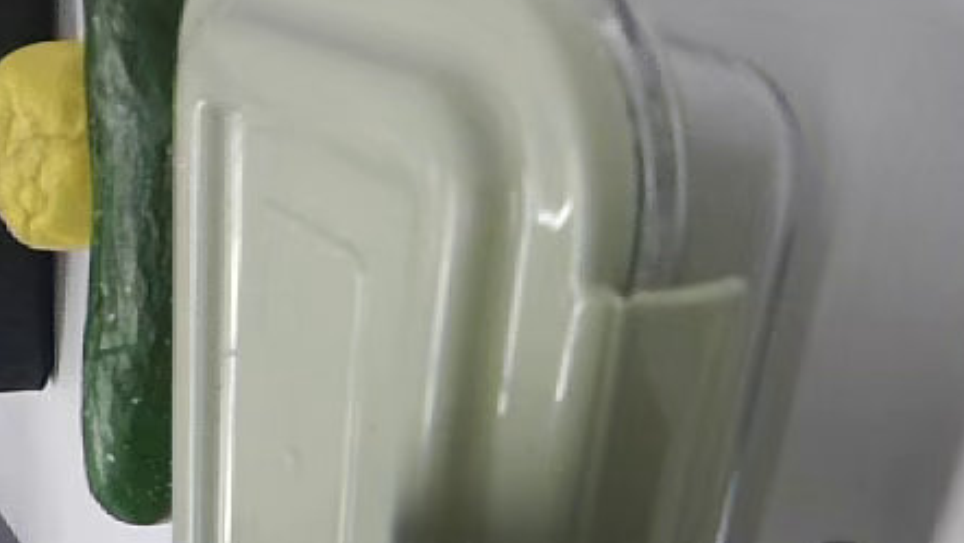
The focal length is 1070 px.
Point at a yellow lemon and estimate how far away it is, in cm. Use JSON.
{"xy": [33, 153], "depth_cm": 30.9}
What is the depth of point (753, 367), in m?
0.167
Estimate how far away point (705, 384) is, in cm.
12.4
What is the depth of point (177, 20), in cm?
24.6
